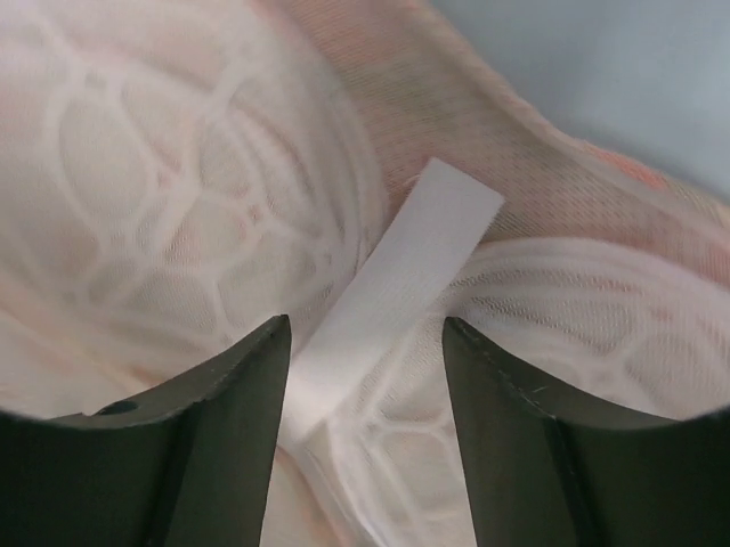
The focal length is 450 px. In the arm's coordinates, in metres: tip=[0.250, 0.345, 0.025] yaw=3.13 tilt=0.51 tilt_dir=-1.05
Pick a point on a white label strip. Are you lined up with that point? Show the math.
White label strip: at (394, 274)
Spot straight below the gripper: (359, 319)
Error right in the image ≈ 0.012 m
Error up in the image ≈ 0.019 m
Image right, in the arm's axes = (cos(yaw), sin(yaw)) = (cos(3.13), sin(3.13)) = (-1.000, 0.012)
Image up, in the arm's axes = (-sin(yaw), cos(yaw)) = (-0.012, -1.000)
Move = error right × image right + error up × image up = 0.012 × (-1.000, 0.012) + 0.019 × (-0.012, -1.000) = (-0.012, -0.019) m
Goal = tip + move = (0.250, 0.345) + (-0.012, -0.019) = (0.238, 0.326) m
Length of the move = √((-0.012)² + (-0.019)²) = 0.022 m
Lined up (within 0.02 m)? 0.022 ≥ 0.02, so no
